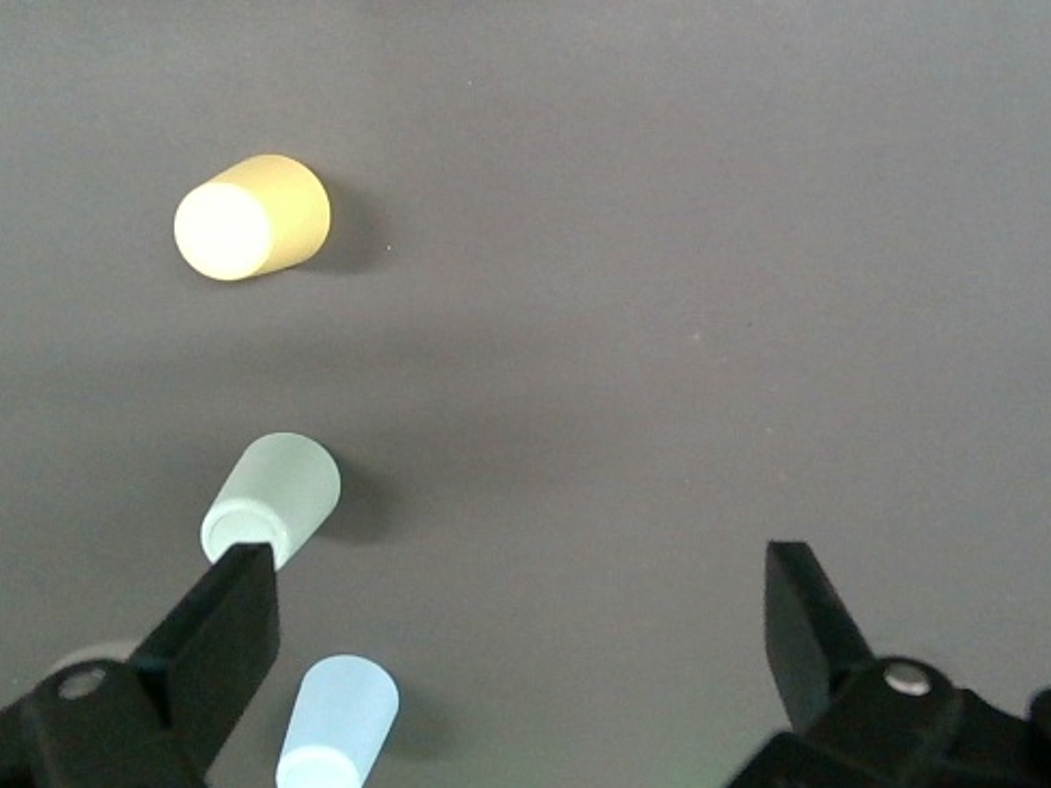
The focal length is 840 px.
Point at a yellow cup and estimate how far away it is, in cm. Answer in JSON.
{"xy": [259, 220], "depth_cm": 47.3}
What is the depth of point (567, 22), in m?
0.528
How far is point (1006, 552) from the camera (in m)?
0.611
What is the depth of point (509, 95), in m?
0.538
